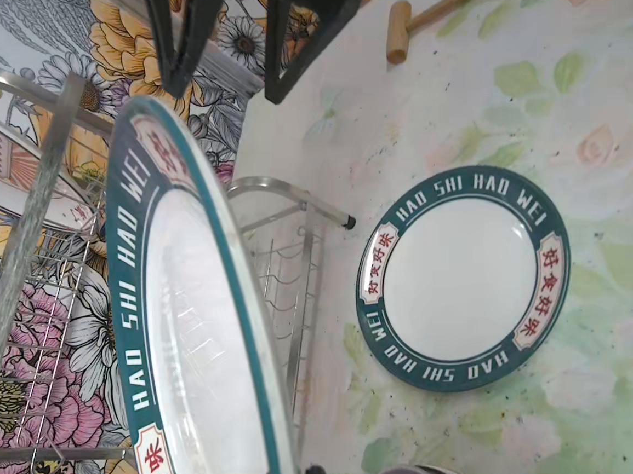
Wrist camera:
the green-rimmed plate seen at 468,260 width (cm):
19.6
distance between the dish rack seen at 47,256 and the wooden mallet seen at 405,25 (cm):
63.2
